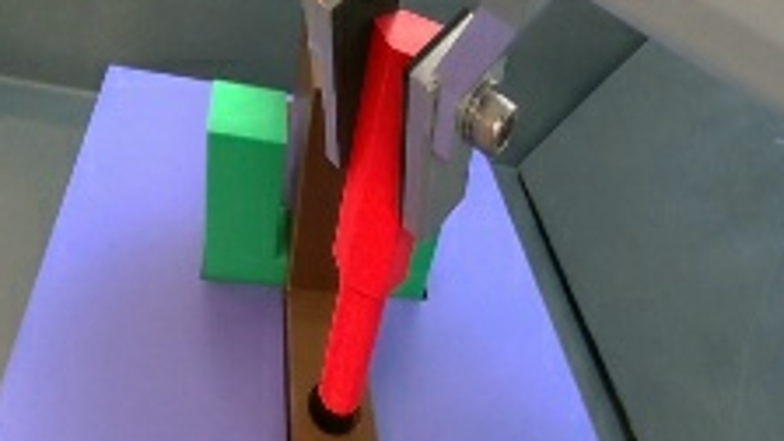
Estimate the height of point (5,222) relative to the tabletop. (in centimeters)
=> 0.0cm.
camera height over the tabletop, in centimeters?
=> 22.0cm.
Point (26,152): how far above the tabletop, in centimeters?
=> 0.0cm.
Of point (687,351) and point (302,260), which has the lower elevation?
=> Point (687,351).
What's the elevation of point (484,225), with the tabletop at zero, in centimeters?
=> 5.3cm.
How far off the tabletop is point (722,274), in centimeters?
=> 6.5cm.
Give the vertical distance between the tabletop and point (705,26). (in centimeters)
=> 20.4cm.
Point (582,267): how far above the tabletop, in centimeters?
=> 1.6cm.
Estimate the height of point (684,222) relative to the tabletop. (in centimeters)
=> 6.4cm.
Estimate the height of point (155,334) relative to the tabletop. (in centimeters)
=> 5.3cm.
